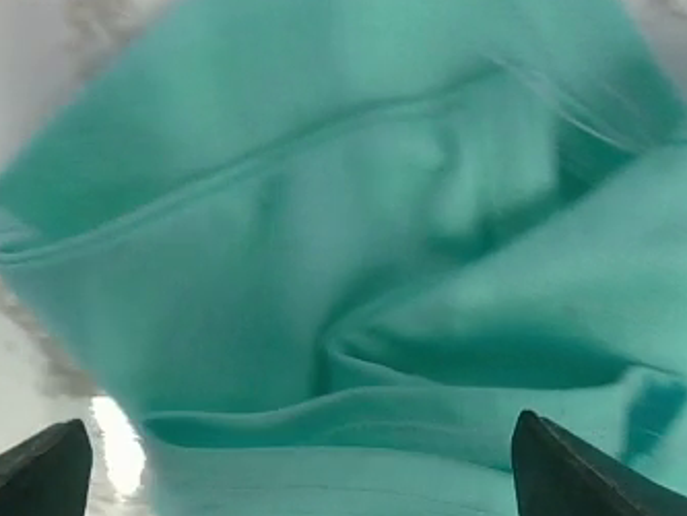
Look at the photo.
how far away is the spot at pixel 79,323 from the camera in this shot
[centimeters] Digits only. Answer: 17.5
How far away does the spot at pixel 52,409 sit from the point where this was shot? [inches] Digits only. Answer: 7.0
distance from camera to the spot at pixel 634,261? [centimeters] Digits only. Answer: 17.7
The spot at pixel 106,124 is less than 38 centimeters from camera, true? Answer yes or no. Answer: Yes.
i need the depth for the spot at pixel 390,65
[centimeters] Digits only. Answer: 17.3
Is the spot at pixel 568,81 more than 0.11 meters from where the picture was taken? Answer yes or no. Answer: Yes.
